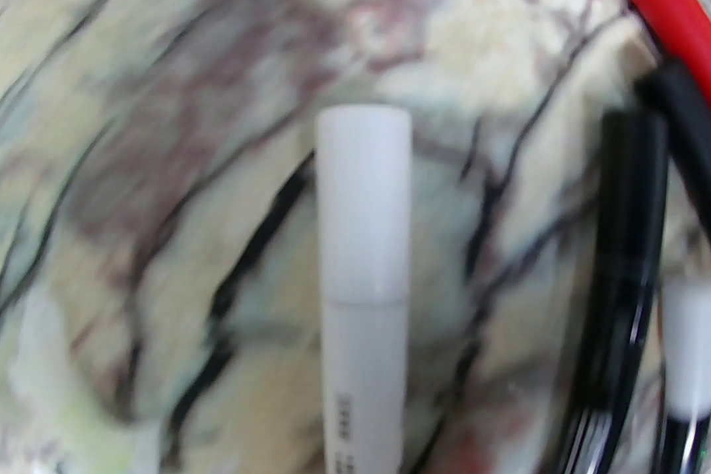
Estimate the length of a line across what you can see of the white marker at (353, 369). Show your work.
Real size: about 1.4 cm
Edge pixels: (323, 369), (406, 369)
Size in the image = 406 - 323 = 83 px
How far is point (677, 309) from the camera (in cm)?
7.8
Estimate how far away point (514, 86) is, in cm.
7.8
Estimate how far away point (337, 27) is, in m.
0.076
